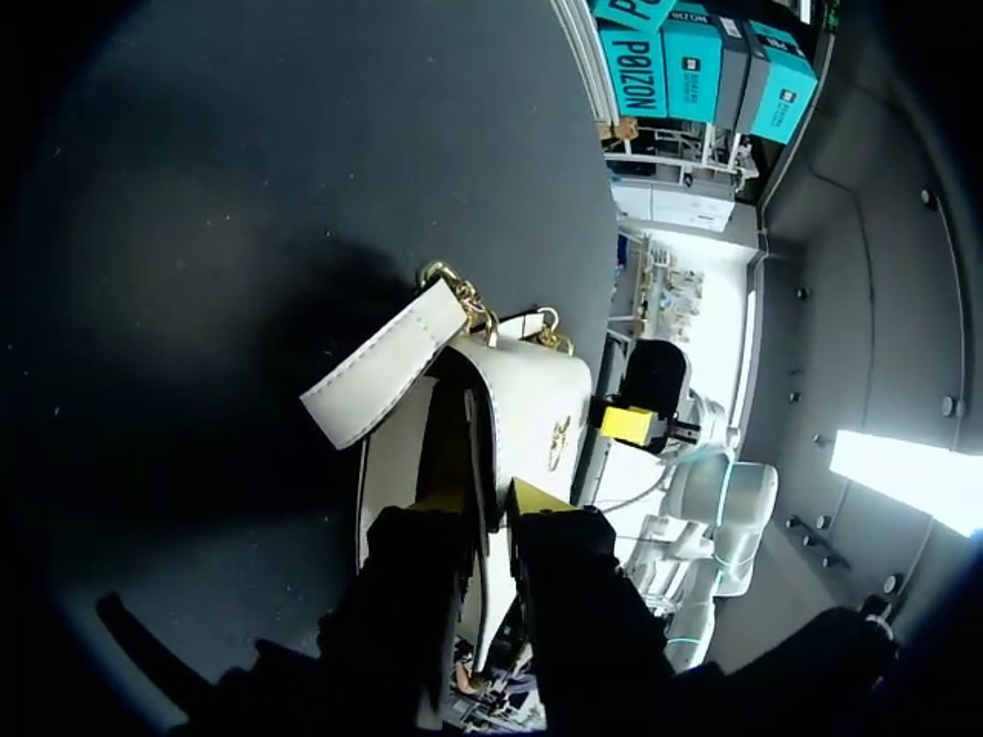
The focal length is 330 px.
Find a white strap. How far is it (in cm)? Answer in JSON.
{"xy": [357, 395], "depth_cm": 7.4}
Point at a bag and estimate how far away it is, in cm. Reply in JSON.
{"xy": [524, 387], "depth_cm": 12.5}
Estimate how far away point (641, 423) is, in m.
0.232
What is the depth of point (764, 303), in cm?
300.4
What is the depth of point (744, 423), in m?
3.177
